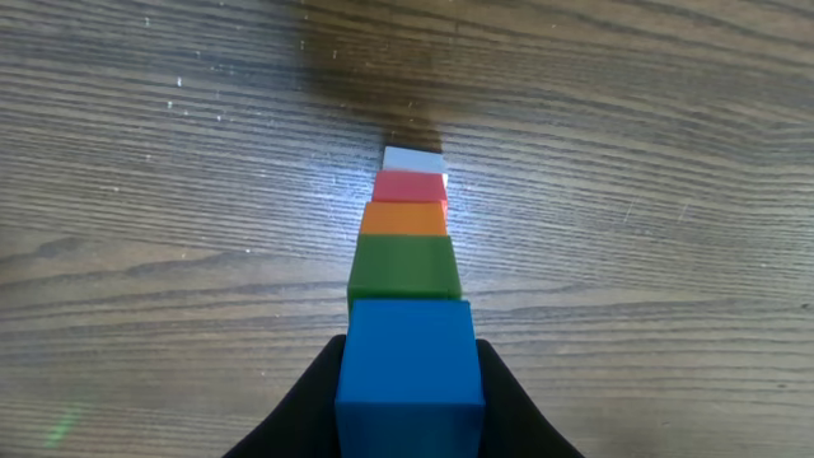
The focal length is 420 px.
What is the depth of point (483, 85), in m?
0.17
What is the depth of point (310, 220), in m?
0.20
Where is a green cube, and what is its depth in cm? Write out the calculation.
Position in the image: (405, 267)
Edge pixels: (351, 273), (454, 261)
Size in the image = √((454 - 351)² + (273 - 261)²) = 104 px
Actual size ≈ 2.6 cm
Depth = focal length × actual size / size in the image = 420 × 2.6 / 104 = 10.5 cm
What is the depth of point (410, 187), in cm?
14.7
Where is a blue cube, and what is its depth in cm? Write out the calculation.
Position in the image: (408, 392)
Edge pixels: (340, 378), (480, 378)
Size in the image = 480 - 340 = 140 px
Actual size ≈ 2.5 cm
Depth = focal length × actual size / size in the image = 420 × 2.5 / 140 = 7.5 cm
